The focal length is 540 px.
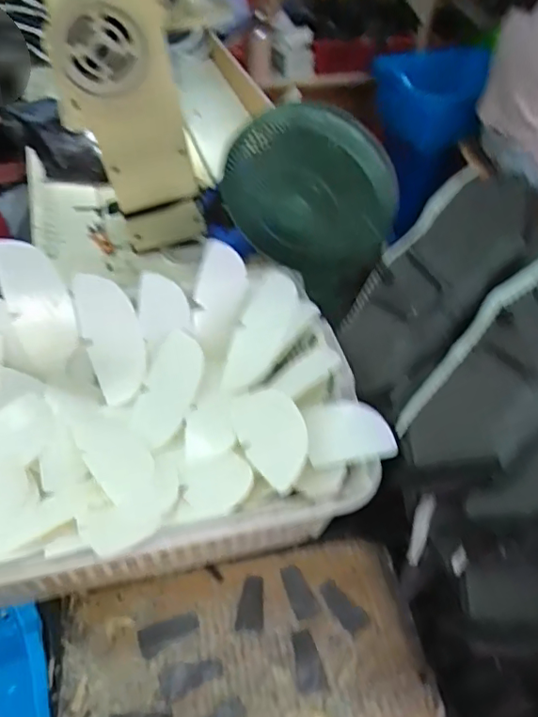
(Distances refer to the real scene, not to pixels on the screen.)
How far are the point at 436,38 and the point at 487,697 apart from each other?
6.362ft

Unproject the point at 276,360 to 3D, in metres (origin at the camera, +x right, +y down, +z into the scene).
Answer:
(0.008, 0.003, 0.631)

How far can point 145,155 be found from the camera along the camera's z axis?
0.823 m

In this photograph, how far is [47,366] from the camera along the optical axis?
2.204 feet

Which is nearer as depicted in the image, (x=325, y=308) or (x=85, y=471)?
(x=85, y=471)

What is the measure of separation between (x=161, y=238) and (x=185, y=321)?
12.61 inches

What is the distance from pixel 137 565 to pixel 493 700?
348 millimetres

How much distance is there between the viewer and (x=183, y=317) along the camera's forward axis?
67.7 centimetres

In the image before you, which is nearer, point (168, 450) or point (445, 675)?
point (445, 675)

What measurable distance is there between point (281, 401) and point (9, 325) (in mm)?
337

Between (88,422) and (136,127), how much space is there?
40.3cm

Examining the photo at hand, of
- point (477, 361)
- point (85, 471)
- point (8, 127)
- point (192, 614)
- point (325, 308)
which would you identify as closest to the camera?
point (477, 361)

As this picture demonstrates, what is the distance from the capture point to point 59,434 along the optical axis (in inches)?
24.60

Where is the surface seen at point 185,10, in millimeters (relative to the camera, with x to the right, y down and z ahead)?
(-116, -484, 750)

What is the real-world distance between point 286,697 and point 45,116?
1.293 m

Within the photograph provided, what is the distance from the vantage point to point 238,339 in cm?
66.9

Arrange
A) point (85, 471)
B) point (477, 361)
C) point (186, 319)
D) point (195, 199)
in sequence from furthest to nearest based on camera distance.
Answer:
1. point (195, 199)
2. point (186, 319)
3. point (85, 471)
4. point (477, 361)

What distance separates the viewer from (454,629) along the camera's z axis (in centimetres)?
42.6

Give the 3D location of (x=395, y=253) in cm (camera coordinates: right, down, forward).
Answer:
(14.0, -11.6, 59.6)

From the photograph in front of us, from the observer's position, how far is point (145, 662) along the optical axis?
49.7 centimetres

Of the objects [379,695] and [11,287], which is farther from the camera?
[11,287]

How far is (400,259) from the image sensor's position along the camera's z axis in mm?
580

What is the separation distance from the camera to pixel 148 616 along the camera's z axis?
52.6 centimetres
